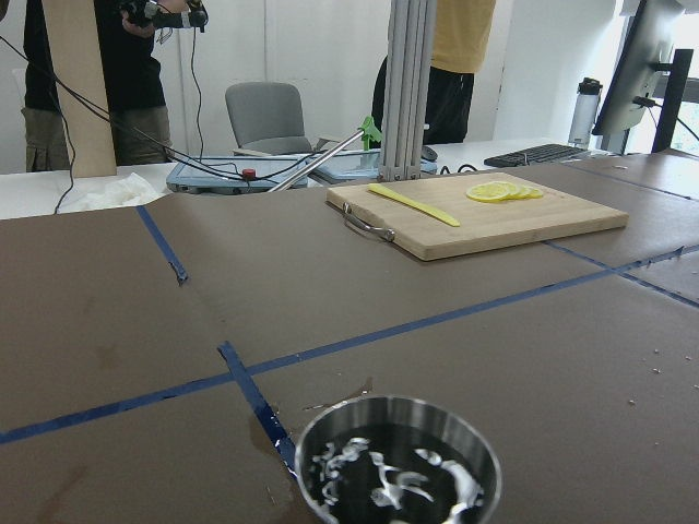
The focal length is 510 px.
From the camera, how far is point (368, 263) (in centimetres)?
51.8

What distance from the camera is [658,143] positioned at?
1.314m

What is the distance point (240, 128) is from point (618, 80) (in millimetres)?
1531

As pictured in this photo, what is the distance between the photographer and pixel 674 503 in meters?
0.256

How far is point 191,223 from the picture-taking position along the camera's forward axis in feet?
1.991

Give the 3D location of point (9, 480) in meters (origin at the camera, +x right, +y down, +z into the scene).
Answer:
(-0.170, 0.108, 0.251)

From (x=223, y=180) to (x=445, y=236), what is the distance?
2.142 feet

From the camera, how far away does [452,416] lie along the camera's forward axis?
1.008 feet

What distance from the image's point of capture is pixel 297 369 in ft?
1.142

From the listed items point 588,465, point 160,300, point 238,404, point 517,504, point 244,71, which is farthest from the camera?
point 244,71

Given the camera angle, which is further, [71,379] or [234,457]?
[71,379]

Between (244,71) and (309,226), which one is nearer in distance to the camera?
(309,226)

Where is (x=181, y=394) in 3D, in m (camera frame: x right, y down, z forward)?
(-0.105, 0.081, 0.318)

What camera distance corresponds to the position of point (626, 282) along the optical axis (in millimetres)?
508

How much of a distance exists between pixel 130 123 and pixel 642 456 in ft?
5.056

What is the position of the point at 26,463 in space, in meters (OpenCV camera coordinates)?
(-0.167, 0.103, 0.261)

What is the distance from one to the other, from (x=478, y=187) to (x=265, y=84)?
1775 millimetres

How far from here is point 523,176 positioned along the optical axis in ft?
2.978

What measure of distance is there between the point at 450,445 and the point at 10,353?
0.989ft

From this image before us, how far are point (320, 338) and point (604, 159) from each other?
3.107 feet

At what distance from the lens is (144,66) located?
145.7 centimetres

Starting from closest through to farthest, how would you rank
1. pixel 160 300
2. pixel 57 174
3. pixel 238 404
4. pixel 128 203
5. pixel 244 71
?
pixel 238 404 → pixel 160 300 → pixel 128 203 → pixel 57 174 → pixel 244 71

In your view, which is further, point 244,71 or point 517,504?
point 244,71
